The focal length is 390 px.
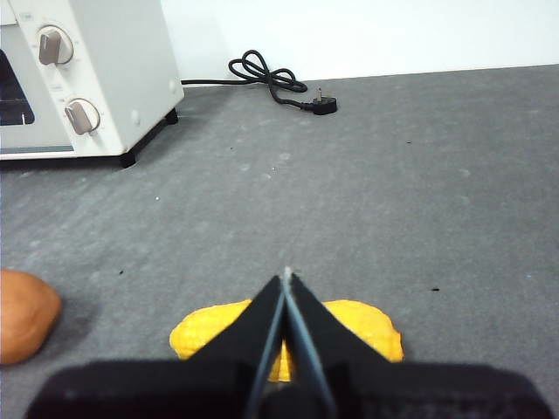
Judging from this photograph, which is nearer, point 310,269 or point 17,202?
point 310,269

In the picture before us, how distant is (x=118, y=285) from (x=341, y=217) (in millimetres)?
199

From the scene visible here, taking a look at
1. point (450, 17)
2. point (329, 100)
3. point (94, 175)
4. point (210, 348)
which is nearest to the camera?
point (210, 348)

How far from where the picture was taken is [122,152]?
0.466m

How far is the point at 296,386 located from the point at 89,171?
47.4 cm

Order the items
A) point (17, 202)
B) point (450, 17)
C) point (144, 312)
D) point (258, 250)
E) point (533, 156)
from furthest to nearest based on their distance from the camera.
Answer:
point (450, 17) > point (17, 202) > point (533, 156) > point (258, 250) > point (144, 312)

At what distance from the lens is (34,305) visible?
24.5 centimetres

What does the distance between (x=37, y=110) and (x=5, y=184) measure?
0.375 feet

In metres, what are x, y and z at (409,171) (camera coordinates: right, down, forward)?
(0.131, -0.039, 0.420)

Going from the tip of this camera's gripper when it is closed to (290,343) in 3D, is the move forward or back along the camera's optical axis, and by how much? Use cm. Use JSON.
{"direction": "back", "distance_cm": 2.5}

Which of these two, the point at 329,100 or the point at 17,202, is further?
the point at 329,100

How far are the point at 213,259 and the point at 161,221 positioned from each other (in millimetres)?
90

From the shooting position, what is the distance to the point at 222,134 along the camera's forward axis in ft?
1.834

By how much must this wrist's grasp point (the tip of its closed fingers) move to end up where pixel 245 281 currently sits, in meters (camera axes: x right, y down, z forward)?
(-0.031, 0.031, 0.171)

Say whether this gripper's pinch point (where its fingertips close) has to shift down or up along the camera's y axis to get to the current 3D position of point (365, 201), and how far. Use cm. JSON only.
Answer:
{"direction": "up", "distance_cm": 3.3}

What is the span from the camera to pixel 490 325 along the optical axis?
0.251 meters

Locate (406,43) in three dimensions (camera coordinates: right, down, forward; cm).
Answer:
(20.5, -28.2, 67.6)

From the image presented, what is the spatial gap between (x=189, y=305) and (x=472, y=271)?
20.9 cm

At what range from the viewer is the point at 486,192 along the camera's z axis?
1.225 feet

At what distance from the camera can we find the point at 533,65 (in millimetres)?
668

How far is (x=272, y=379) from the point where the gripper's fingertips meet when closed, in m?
0.036

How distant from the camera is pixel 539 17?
0.626 meters

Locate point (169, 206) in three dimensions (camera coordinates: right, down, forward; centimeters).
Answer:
(-12.2, -0.2, 40.9)

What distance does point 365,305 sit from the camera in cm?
22.6

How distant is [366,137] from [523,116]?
0.666 ft

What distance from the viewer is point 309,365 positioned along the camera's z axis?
0.281 feet
